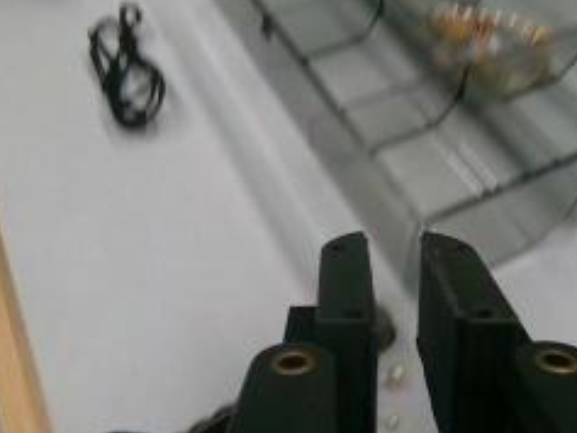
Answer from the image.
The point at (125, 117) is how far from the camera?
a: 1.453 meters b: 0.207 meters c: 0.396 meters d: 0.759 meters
b

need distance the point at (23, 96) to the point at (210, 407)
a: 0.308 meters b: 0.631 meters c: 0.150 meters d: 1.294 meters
c

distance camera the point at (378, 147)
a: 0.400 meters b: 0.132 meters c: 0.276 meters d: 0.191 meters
d

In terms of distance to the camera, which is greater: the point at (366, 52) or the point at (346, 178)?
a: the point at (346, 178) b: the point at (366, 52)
b

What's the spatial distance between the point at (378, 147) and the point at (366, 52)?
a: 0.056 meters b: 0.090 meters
a

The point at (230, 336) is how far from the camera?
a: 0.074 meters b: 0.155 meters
b

